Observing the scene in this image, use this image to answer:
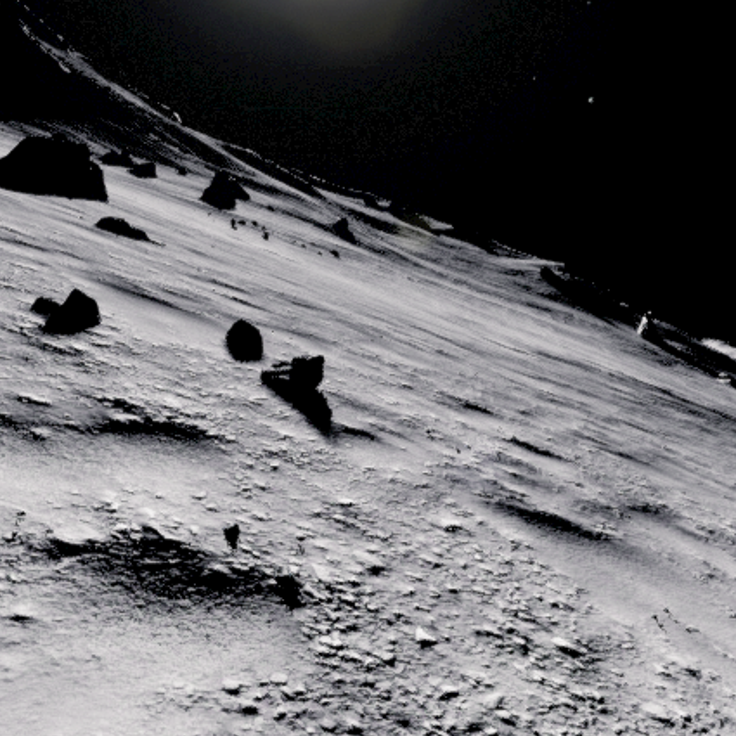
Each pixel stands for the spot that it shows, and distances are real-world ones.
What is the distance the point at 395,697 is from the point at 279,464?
4.63 ft

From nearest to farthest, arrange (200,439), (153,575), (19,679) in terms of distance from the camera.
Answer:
(19,679), (153,575), (200,439)

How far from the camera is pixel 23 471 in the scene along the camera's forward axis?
202 cm

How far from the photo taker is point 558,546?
306 centimetres

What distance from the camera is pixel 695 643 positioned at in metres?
2.47

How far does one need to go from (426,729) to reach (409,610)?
0.51 metres

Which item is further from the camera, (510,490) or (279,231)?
(279,231)

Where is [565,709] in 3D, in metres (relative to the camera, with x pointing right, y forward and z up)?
(0.62, 1.72, -1.05)

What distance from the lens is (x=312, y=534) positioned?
227 centimetres

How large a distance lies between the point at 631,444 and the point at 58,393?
771cm

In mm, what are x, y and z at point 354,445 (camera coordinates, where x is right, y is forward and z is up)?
(-62, 3466, -468)

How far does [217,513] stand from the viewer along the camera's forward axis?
7.15 feet

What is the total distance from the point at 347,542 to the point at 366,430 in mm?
1603

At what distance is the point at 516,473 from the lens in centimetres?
420

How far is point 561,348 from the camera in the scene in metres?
23.7

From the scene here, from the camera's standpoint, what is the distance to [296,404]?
3870 mm

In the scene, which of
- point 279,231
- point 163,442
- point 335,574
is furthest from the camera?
point 279,231

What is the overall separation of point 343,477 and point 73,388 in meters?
1.34

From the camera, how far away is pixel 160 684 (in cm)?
136

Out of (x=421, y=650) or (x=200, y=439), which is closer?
(x=421, y=650)

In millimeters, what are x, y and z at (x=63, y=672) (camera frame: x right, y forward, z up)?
(-630, 1317, -639)

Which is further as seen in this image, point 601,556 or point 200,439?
point 601,556

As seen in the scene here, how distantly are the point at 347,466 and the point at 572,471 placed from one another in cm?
275
